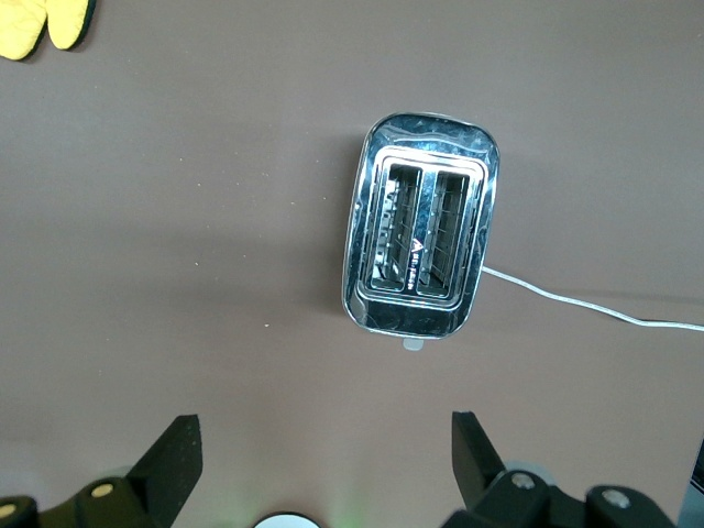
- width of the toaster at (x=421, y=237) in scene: 152 mm
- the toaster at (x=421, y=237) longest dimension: 241 mm
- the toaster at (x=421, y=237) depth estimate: 460 mm
